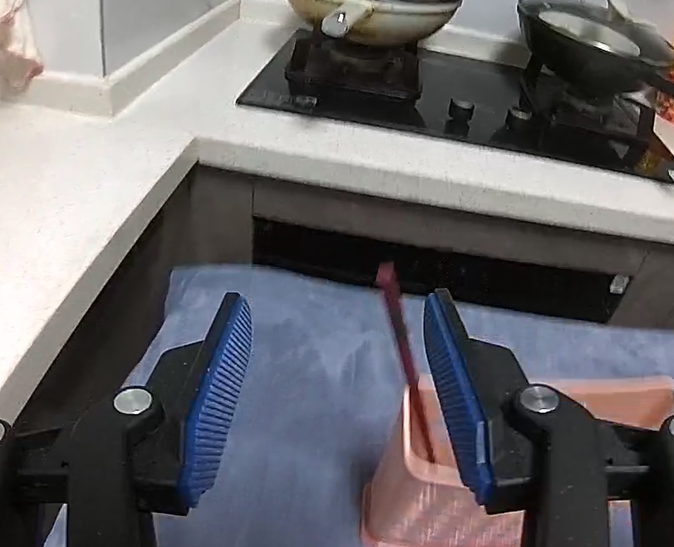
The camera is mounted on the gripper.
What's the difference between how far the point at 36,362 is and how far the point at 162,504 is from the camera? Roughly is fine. Depth difference is 29cm.
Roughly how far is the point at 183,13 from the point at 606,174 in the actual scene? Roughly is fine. Estimated: 76cm.
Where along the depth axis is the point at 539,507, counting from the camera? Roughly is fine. Estimated at 6cm.
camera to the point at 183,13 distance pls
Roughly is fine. It's about 79cm away.
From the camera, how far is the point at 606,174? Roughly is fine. It's about 69cm away.
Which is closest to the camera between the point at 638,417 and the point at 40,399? The point at 638,417 sits closer.
